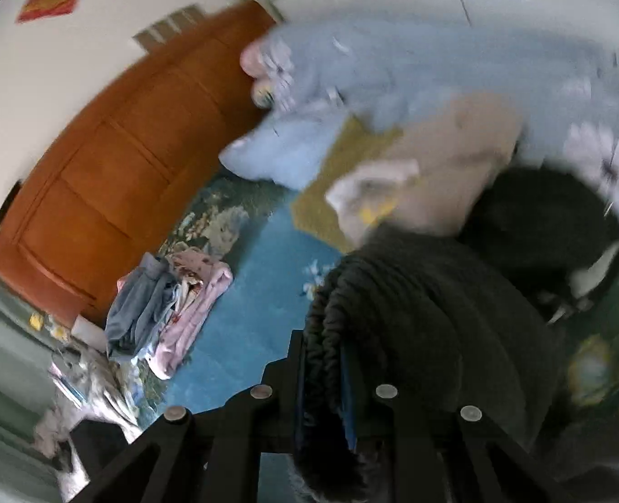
distance from camera to the spot at x=507, y=80 (cm) = 46.7
depth reading for the wooden headboard at x=107, y=158 (cm) = 75.6
the spot at x=267, y=246 camera depth (cm) = 61.4
depth at the spot at x=200, y=180 (cm) = 103.9
